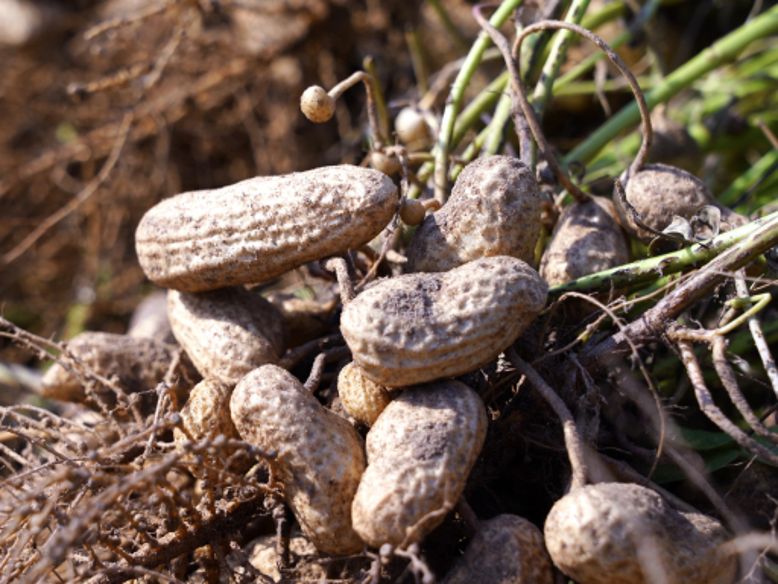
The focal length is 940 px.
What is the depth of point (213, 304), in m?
0.185
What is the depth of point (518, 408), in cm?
16.6
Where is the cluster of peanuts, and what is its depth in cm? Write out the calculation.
Position in the image: (386, 364)
Edge pixels: (137, 230), (733, 571)
Size in the image = √((733 − 137)² + (571 − 230)²) = 687 px
Physical size ≈ 11.5 cm
Depth = focal length × physical size ÷ size in the image = 940 × 11.5 ÷ 687 = 15.7 cm
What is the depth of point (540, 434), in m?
0.166
